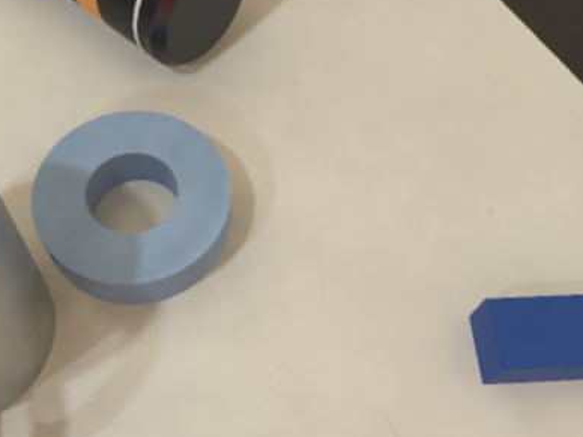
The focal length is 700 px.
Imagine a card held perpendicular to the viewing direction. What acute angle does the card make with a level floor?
About 28 deg.
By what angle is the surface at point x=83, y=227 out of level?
About 0 deg.
